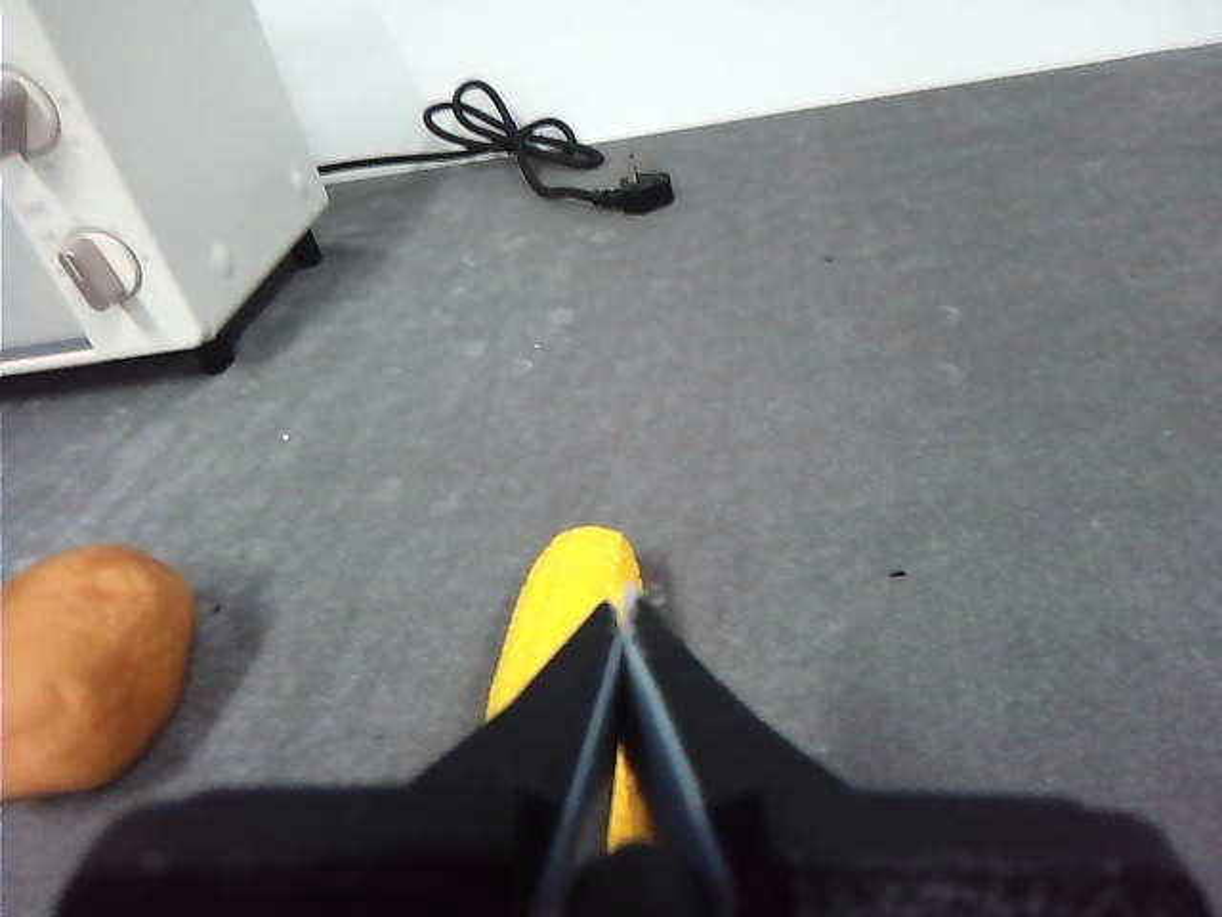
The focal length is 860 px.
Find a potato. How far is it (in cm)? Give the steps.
Location: (86, 667)
Endpoints: (99, 545), (99, 786)
Size in pixels = 786 - 545 = 241 px
Actual size ≈ 7.5 cm
Depth = focal length · actual size / size in pixels = 860 · 7.5 / 241 = 26.8 cm
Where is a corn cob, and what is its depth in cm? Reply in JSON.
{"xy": [562, 612], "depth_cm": 23.7}
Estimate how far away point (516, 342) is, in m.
0.46
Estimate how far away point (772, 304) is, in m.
0.45
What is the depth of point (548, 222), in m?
0.60
